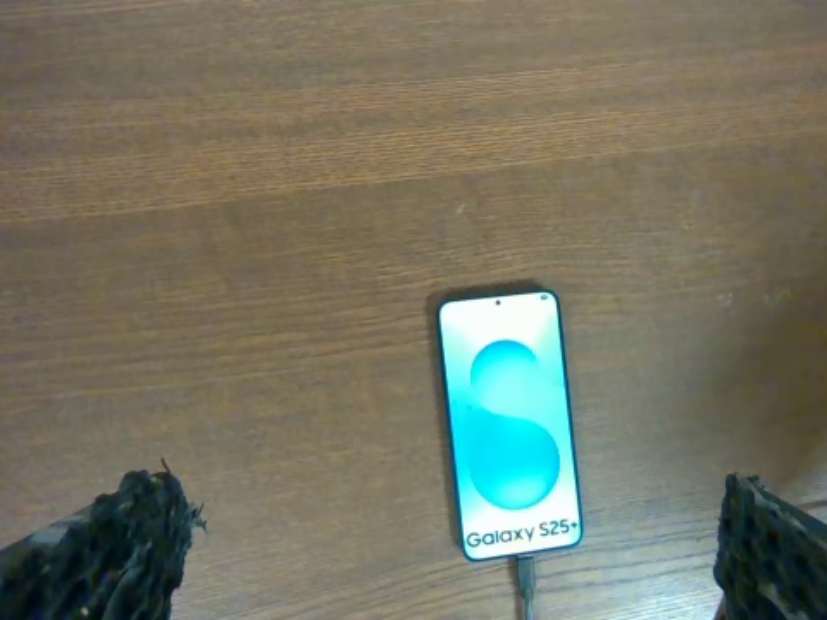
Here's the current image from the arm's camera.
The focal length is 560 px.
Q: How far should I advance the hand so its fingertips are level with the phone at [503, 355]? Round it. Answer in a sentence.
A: The remaining forward travel before the fingers are even with the phone at [503, 355] is 22 centimetres.
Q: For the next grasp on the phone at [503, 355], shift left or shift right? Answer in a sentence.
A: With respect to the fingers, the phone at [503, 355] is located on the right.
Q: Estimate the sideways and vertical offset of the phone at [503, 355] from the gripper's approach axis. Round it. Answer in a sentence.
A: In the gripper's own frame, pointing the fingers straight at the phone at [503, 355] calls for a shift of 2 centimetres to the right and 10 centimetres down.
